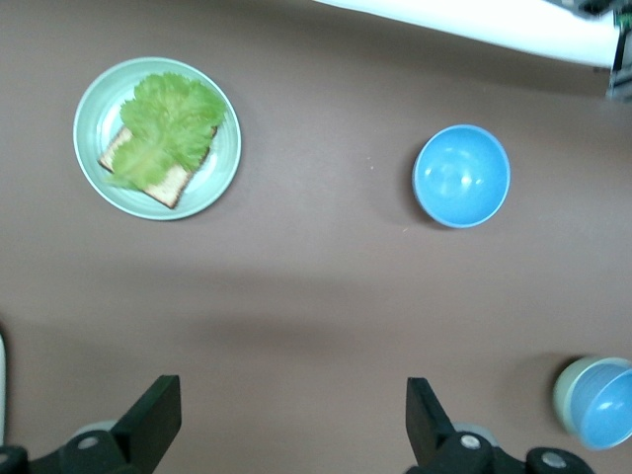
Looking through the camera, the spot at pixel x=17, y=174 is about 18.8 in away.
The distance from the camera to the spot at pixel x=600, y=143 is 23.0 in.
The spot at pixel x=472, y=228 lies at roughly 22.3 in from the camera.
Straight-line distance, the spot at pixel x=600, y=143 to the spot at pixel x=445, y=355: 15.9 in.
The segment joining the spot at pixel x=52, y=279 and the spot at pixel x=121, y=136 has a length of 8.2 in.
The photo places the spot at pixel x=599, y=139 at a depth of 23.0 in.
